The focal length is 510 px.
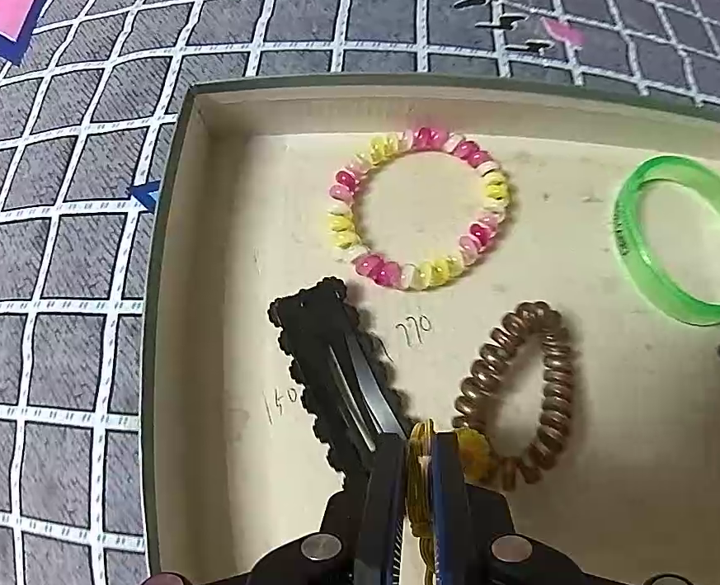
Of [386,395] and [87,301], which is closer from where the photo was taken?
[386,395]

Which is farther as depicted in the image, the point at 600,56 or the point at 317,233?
the point at 600,56

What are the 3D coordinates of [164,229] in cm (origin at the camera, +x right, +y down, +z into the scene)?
(-6.4, -2.1, 15.6)

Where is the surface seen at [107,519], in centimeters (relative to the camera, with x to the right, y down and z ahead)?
(-9.3, 7.9, 15.3)

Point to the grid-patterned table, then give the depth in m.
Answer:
(0,331), 0.175 m

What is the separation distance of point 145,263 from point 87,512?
3.79 inches

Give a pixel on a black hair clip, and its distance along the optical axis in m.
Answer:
[344, 373], 0.161 m

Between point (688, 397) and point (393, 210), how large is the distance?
13.8 cm

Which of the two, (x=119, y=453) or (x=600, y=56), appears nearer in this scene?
(x=119, y=453)

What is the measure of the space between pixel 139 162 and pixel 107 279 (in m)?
0.053

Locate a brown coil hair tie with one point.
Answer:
[524,398]

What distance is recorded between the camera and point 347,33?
0.226 metres

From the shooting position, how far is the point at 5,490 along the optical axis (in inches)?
6.07

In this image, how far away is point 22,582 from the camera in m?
0.142

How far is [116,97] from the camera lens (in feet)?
0.697

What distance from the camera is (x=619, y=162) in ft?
0.663

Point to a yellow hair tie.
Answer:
[426, 565]

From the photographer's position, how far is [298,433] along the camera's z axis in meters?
0.163

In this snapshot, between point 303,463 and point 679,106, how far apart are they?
0.686 ft

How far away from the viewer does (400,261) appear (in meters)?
0.183

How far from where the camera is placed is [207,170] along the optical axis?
0.621ft
